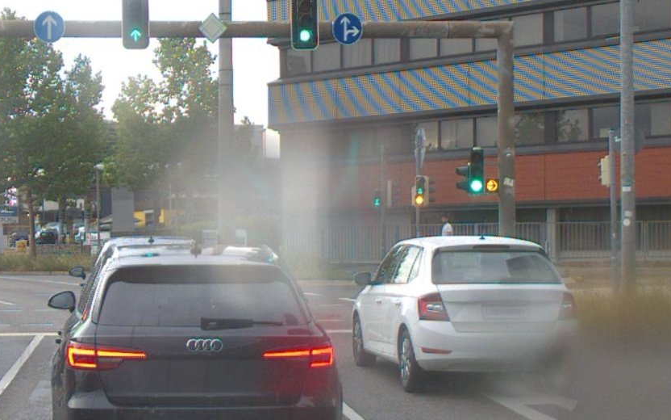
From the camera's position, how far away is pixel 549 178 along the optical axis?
5510 centimetres

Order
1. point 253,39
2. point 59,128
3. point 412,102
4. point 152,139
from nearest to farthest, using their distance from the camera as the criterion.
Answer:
point 253,39, point 152,139, point 59,128, point 412,102

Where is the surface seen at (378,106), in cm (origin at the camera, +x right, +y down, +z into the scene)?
(195, -453, 6056)

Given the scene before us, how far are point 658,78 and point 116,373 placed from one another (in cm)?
4751

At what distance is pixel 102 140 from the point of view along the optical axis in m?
54.3

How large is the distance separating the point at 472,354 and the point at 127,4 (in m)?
14.4

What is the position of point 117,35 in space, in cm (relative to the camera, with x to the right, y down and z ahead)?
(-421, -322, 2493)

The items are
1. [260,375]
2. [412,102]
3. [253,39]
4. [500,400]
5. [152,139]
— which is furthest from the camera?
[412,102]

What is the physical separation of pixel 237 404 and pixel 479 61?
5093cm

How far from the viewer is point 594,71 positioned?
2124 inches

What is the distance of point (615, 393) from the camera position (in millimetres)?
12491

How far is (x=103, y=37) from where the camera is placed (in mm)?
24882

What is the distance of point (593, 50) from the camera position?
177 feet

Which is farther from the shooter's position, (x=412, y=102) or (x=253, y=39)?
(x=412, y=102)

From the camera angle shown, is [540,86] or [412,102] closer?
[540,86]

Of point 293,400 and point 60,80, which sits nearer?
point 293,400

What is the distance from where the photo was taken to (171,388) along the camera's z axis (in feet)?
23.8

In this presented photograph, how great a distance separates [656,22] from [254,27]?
132 feet

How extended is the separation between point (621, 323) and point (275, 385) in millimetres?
9538

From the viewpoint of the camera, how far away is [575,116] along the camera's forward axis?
181ft

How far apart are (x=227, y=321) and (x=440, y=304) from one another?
5369 millimetres

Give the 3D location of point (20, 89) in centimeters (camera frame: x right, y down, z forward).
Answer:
(-1343, -493, 5464)

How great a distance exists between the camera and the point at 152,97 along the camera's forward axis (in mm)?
49442
